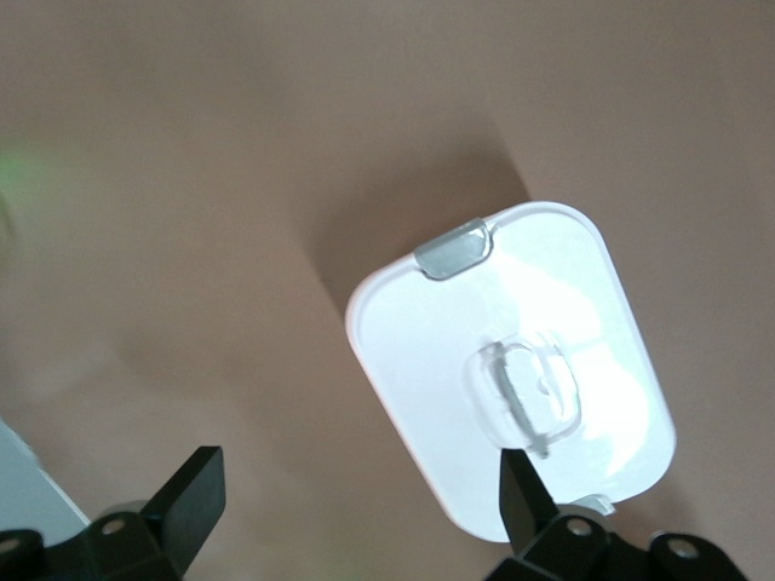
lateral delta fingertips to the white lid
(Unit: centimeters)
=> 10.7 centimeters right or so.
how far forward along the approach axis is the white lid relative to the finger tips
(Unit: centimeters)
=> 26.7 centimeters in the pointing direction.
